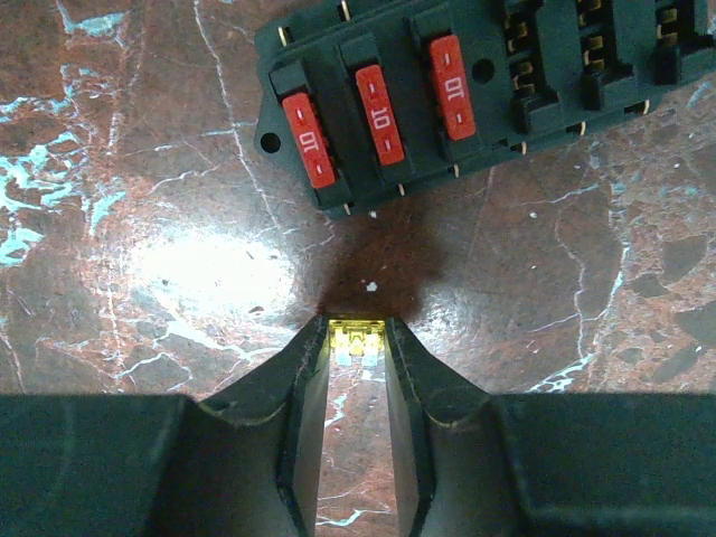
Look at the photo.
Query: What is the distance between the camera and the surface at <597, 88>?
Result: 3.5in
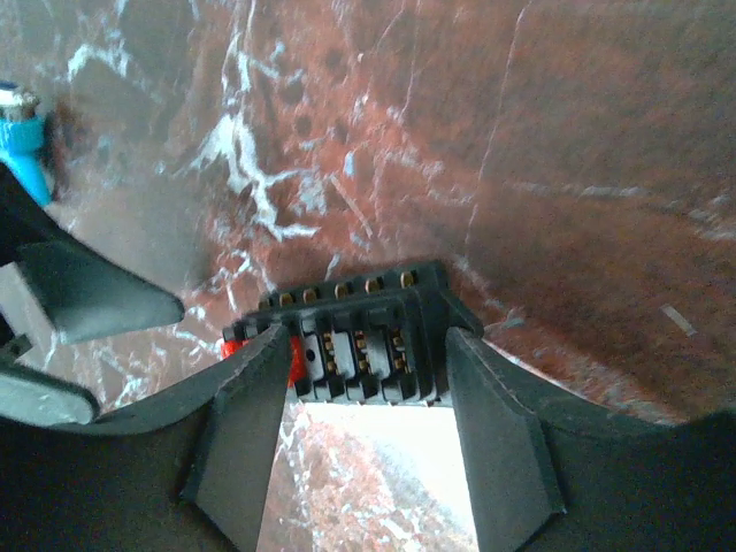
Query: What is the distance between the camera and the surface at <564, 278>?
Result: 5.3in
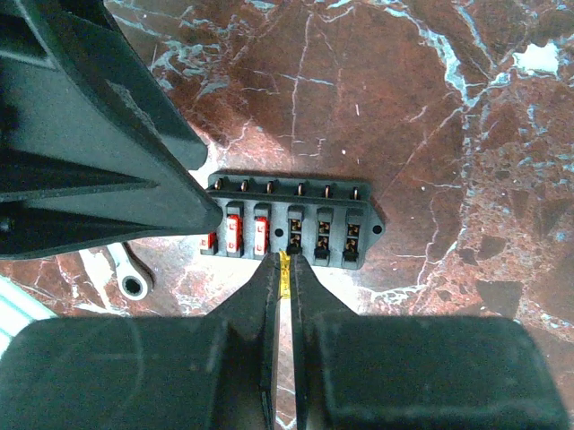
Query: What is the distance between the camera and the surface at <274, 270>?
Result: 4.7in
